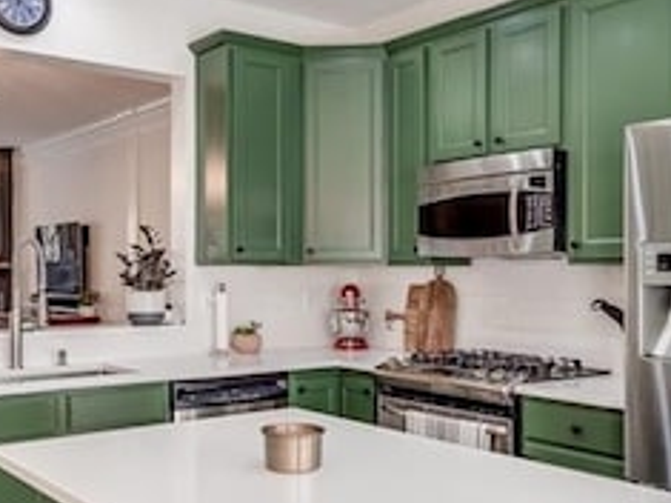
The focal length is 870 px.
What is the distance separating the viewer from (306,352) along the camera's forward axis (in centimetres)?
446

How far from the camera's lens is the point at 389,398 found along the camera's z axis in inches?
147

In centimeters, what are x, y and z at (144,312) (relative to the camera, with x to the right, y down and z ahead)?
(-94, 30, 423)

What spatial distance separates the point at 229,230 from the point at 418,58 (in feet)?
4.00

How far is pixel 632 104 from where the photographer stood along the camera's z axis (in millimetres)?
3244

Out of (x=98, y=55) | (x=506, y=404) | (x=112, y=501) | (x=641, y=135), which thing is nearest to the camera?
(x=112, y=501)

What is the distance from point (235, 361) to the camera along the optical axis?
13.3ft

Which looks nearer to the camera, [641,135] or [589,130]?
[641,135]

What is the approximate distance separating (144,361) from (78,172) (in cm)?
405

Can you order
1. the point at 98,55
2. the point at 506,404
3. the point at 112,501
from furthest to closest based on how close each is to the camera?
the point at 98,55
the point at 506,404
the point at 112,501

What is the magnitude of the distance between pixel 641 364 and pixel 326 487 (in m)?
1.28

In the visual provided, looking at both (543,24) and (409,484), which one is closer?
(409,484)

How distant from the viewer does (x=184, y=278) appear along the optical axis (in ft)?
14.2

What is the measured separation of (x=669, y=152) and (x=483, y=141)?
4.40 ft

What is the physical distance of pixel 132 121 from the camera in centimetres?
669

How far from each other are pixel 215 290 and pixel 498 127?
1.62m

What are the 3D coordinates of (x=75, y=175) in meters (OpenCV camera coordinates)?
(-2.34, -0.68, 7.70)

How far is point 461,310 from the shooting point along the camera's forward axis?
14.3 feet

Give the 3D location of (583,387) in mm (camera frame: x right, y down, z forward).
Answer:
(897, 491, 3203)

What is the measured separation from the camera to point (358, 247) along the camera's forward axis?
4329mm

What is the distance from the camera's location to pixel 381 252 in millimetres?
4291

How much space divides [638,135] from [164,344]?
250cm
